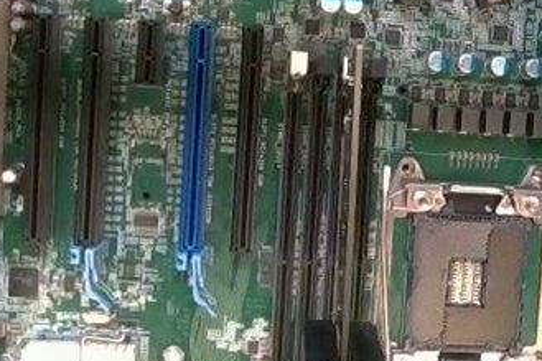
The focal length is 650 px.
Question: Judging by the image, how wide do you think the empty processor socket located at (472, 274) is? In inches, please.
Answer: About 1.8 inches, judging by the image.

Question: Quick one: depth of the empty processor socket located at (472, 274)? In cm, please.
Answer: I'd estimate 27.4 centimeters.

